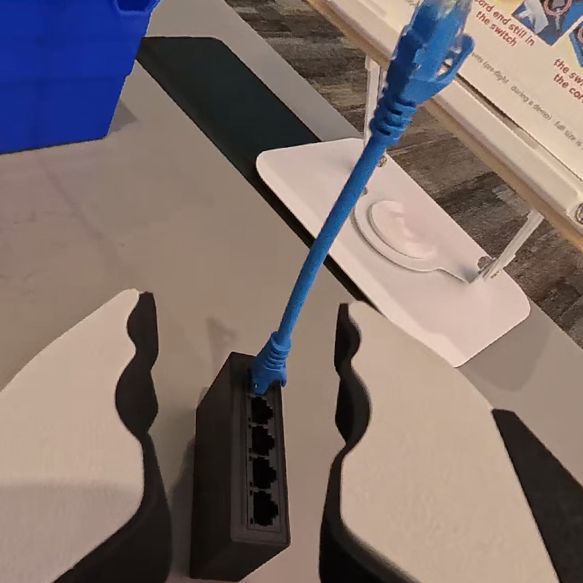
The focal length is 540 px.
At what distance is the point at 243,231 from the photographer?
14.86 inches

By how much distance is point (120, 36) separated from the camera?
0.32 m

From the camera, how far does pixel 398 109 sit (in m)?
0.15

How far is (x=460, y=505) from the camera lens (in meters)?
0.07

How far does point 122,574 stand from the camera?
0.205 ft

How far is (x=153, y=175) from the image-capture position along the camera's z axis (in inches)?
14.80
